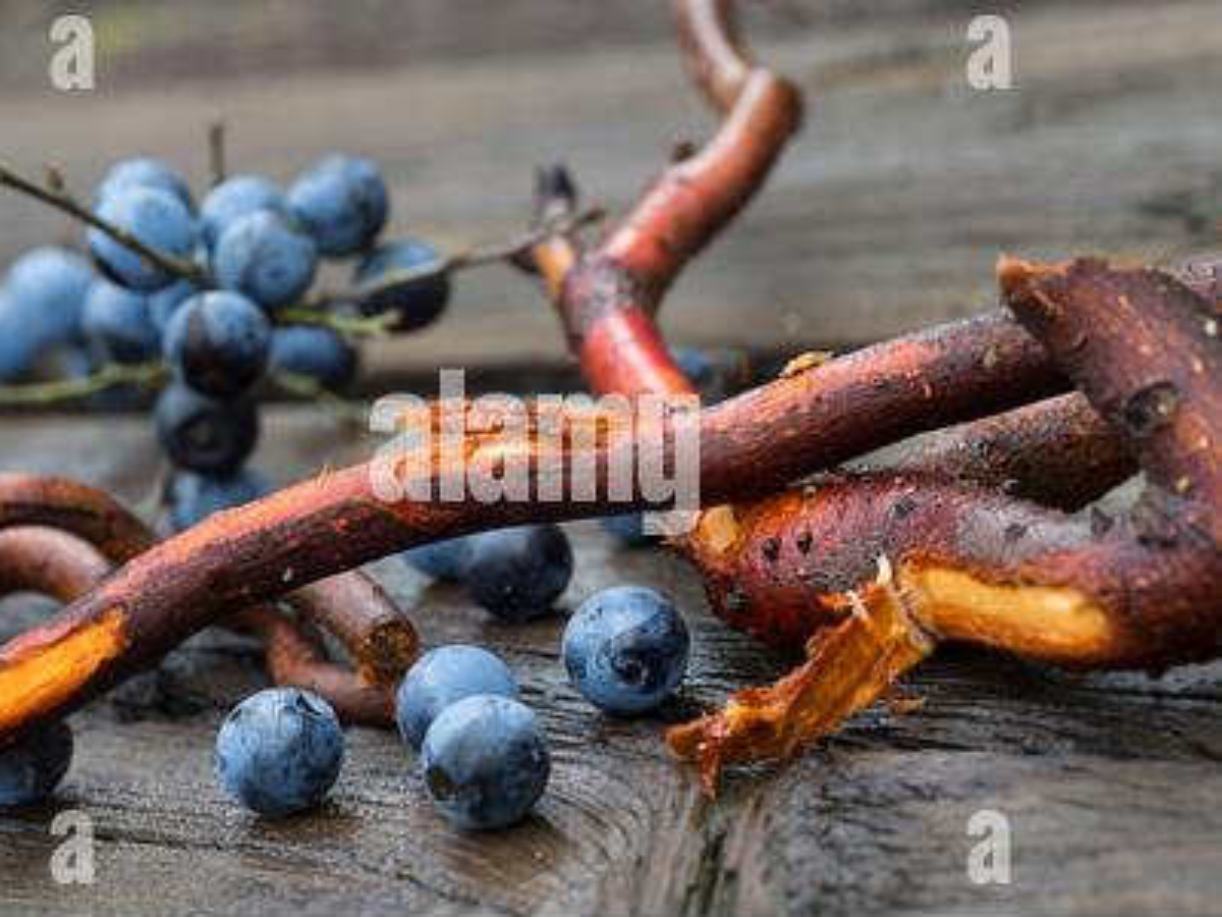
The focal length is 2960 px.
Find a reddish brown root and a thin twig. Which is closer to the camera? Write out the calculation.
Reddish brown root: pixel (84, 576), depth ≈ 31.7 cm
Thin twig: pixel (468, 258), depth ≈ 35.4 cm
Comparison: 31.7 < 35.4
Closer to the camera: reddish brown root
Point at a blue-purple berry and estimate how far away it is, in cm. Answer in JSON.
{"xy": [484, 762], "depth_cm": 26.5}
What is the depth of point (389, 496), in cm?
27.6
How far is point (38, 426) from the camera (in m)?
0.43
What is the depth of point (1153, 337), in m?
0.25
